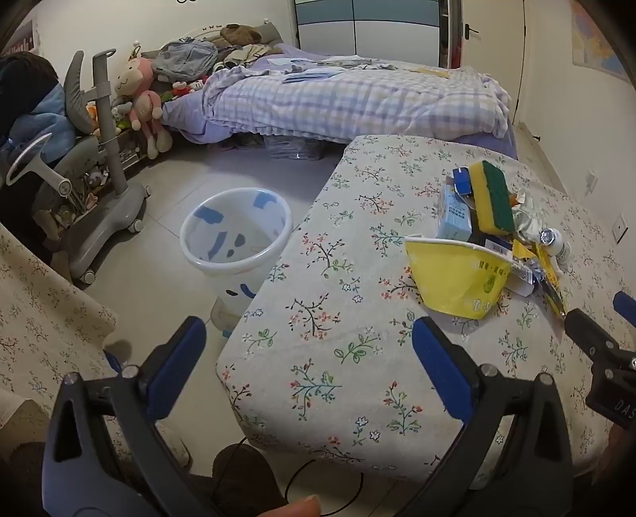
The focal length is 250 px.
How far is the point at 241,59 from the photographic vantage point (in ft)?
3.750

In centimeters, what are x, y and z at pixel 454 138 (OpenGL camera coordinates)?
(36.5, 27.8, -48.5)

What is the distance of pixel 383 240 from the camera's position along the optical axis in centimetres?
29.9

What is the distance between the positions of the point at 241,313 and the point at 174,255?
0.473m

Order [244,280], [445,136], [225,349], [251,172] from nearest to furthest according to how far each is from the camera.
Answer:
[225,349], [244,280], [445,136], [251,172]

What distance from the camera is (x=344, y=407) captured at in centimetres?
17.3

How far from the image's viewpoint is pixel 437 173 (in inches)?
15.58

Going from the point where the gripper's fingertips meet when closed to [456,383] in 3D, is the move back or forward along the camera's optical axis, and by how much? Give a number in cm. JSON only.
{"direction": "back", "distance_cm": 6.9}

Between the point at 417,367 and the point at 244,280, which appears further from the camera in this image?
the point at 244,280

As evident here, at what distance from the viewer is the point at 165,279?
69.1 cm

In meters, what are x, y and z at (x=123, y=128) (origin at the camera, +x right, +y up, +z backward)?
(-1.181, 0.780, -1.088)

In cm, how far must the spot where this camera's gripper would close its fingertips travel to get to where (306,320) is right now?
11.0

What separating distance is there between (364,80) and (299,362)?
73.9 cm

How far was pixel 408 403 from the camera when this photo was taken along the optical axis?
6.60 inches

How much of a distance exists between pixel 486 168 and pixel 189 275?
77.0 cm

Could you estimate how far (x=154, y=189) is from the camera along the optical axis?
1.115 meters

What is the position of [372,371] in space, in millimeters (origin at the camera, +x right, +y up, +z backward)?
(57, -107, -193)

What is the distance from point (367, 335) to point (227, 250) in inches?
14.70

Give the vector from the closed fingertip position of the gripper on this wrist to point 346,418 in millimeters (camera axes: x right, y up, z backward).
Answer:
(32, -104, -36)

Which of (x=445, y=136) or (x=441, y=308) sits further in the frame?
(x=445, y=136)

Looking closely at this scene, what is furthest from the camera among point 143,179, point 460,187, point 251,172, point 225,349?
point 143,179

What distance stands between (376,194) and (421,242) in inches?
6.44

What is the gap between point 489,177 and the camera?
0.722ft

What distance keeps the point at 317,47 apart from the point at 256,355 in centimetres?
300.3

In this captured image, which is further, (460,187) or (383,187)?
(383,187)

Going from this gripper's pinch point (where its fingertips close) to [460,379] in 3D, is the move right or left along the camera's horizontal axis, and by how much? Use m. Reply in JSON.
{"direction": "right", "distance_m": 0.050}

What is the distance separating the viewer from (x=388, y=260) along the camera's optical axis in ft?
0.908
